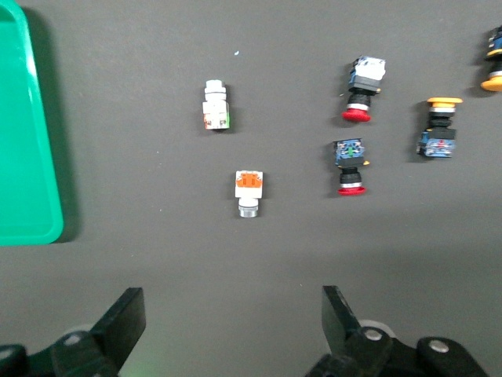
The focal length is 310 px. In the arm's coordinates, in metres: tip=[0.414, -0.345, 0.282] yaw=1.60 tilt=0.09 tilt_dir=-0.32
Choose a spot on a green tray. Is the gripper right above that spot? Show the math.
Green tray: at (30, 206)
Where the gripper would land: (251, 203)
Gap right in the picture ≈ -0.338 m
Gap up in the picture ≈ -0.003 m
Picture right, in the arm's axes = (cos(yaw), sin(yaw)) = (cos(1.60), sin(1.60)) = (-0.029, 1.000)
Picture up, in the arm's axes = (-sin(yaw), cos(yaw)) = (-1.000, -0.029)
Move = gap right × picture right + gap up × picture up = -0.338 × (-0.029, 1.000) + (-0.003) × (-1.000, -0.029) = (0.013, -0.338) m
Target = tip + move = (0.414, -0.345) + (0.013, -0.338) = (0.427, -0.683) m
Length of the move = √(0.013² + (-0.338)²) = 0.338 m
Lined up (within 0.02 m)? 0.338 ≥ 0.02, so no
